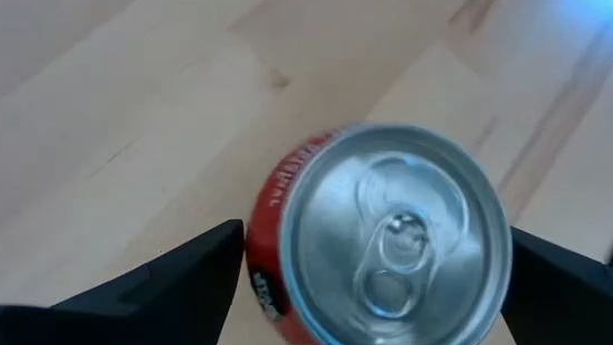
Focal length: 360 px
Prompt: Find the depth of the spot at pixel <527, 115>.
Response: 9.5 inches

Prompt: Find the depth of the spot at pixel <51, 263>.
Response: 6.9 inches

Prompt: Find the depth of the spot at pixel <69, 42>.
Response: 7.7 inches

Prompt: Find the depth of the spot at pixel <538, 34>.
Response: 10.1 inches

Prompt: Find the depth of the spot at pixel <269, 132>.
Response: 8.1 inches

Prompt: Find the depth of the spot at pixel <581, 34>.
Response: 10.4 inches

